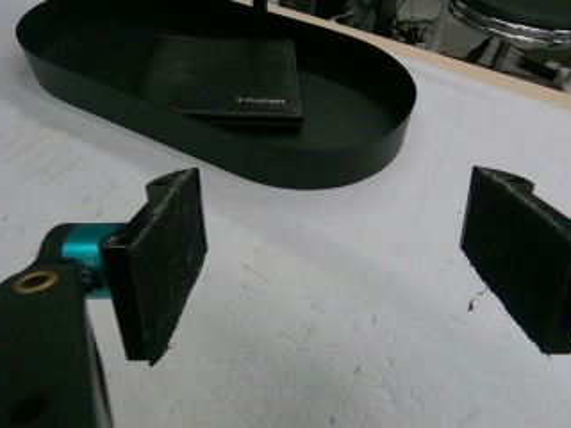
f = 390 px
Point to the tray, then give the depth in centimeters.
=> (345, 156), 21.2 centimetres
What's the depth of the spot at pixel (464, 29) in this frame in centimeters? Answer in a sentence.
=> The camera sees the spot at pixel (464, 29) at a depth of 184.2 centimetres.
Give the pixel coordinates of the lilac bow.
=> This image doesn't seem to have a lilac bow in it.
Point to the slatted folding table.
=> I can't find the slatted folding table in this picture.
At which pixel can you see the black wallet, and how far away, in centimeters?
=> (225, 81), 27.3 centimetres
